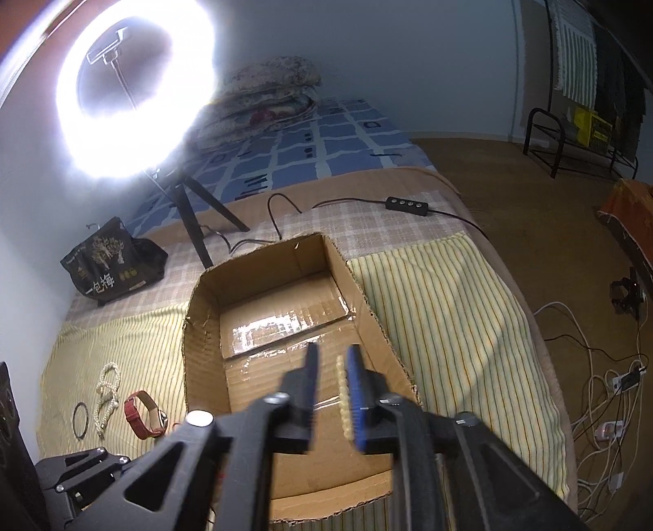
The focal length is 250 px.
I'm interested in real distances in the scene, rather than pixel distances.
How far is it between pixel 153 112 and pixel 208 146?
849 mm

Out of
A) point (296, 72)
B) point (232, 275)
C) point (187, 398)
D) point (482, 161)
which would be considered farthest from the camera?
point (482, 161)

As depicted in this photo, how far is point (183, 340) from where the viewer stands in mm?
220

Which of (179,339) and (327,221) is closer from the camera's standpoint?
(179,339)

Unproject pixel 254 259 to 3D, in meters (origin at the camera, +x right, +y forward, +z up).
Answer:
(-0.087, 0.286, 0.029)

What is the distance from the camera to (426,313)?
0.259m

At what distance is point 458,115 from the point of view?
1.256 m

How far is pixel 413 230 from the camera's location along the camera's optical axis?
352mm

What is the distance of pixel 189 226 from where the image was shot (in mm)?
340

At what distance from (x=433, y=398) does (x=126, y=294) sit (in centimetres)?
55.4

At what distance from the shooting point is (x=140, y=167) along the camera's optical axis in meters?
0.265

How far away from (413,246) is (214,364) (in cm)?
28.7

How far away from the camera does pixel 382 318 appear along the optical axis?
0.268 metres

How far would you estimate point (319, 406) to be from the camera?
0.218m

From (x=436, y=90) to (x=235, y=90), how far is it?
4.026 feet

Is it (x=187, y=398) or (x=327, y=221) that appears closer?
(x=187, y=398)

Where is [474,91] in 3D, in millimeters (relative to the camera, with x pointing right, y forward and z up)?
(976, 1089, 1283)
